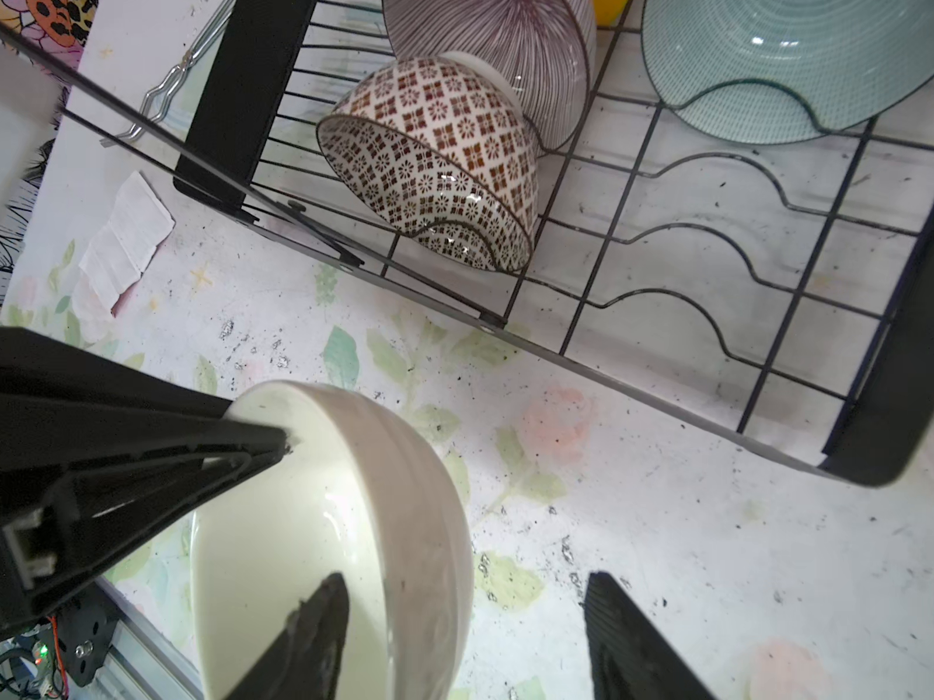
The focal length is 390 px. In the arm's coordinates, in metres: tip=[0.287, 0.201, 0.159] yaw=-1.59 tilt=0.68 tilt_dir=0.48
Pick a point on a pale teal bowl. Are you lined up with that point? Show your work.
Pale teal bowl: pixel (797, 59)
Where the gripper would land, going straight down: (554, 490)
Gap right in the image ~ 0.127 m
Gap up in the image ~ 0.201 m
Image right, in the arm's axes = (cos(yaw), sin(yaw)) = (cos(-1.59), sin(-1.59)) = (-0.019, -1.000)
Image up, in the arm's axes = (-sin(yaw), cos(yaw)) = (1.000, -0.019)
Move = gap right * image right + gap up * image up = 0.127 * (-0.019, -1.000) + 0.201 * (1.000, -0.019) = (0.199, -0.131) m
Target = tip + move = (0.287, 0.201) + (0.199, -0.131) = (0.486, 0.070) m
Length of the move = sqrt(0.199**2 + (-0.131)**2) = 0.238 m
Lined up (within 0.02 m)? 0.238 >= 0.02, so no
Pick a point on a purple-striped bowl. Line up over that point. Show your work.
Purple-striped bowl: pixel (499, 36)
Where the gripper would land, going straight down: (554, 490)
Gap right in the image ~ -0.017 m
Gap up in the image ~ 0.250 m
Image right, in the arm's axes = (cos(yaw), sin(yaw)) = (cos(-1.59), sin(-1.59)) = (-0.019, -1.000)
Image up, in the arm's axes = (-sin(yaw), cos(yaw)) = (1.000, -0.019)
Move = gap right * image right + gap up * image up = -0.017 * (-0.019, -1.000) + 0.250 * (1.000, -0.019) = (0.250, 0.012) m
Target = tip + move = (0.287, 0.201) + (0.250, 0.012) = (0.537, 0.213) m
Length of the move = sqrt(0.250**2 + 0.012**2) = 0.250 m
Lined up before moving (within 0.02 m)? 0.250 >= 0.02, so no
